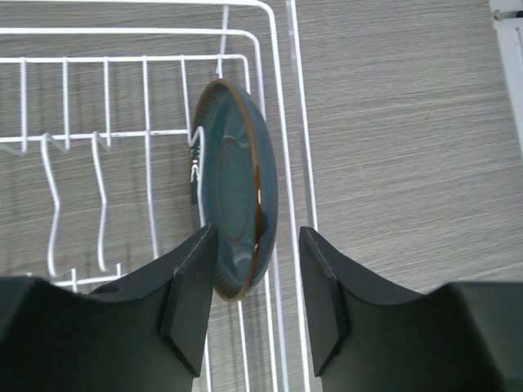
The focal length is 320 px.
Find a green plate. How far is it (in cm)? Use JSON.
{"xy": [231, 195], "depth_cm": 21.2}
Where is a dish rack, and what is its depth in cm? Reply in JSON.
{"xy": [66, 140], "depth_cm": 25.9}
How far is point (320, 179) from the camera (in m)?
0.292
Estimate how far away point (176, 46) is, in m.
0.280
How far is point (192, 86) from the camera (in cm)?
28.0
